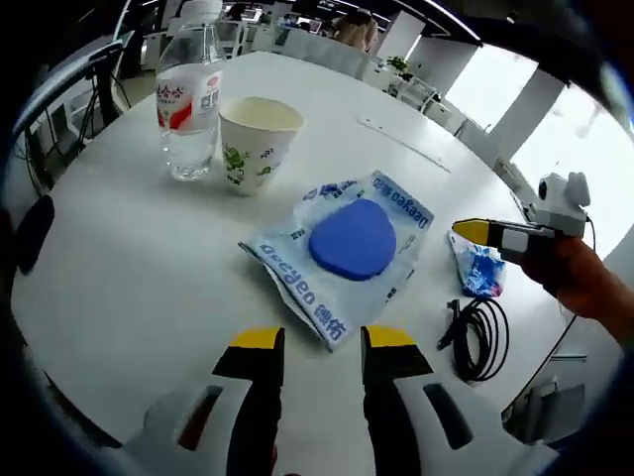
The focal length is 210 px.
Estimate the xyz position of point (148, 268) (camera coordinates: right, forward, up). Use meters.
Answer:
(-0.139, 0.122, -0.025)

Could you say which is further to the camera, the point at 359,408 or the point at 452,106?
the point at 452,106

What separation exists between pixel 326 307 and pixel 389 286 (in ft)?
0.22

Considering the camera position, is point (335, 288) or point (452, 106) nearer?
point (335, 288)

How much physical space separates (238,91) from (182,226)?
1.103ft

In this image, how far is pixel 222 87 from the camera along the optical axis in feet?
1.05

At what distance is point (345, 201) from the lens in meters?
0.23

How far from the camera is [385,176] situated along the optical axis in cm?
25.9

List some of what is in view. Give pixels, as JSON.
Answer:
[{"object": "coiled black cable", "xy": [478, 337]}]

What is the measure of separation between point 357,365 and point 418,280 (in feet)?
0.40

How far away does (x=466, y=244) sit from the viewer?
0.985ft

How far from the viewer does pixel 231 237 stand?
0.17 m

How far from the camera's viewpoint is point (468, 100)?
8.569ft

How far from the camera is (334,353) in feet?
0.47

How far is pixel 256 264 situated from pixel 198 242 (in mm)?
53

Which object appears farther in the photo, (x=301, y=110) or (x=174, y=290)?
(x=301, y=110)

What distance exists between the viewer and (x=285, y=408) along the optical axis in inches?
4.28

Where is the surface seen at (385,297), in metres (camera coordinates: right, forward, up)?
(0.055, 0.174, -0.054)
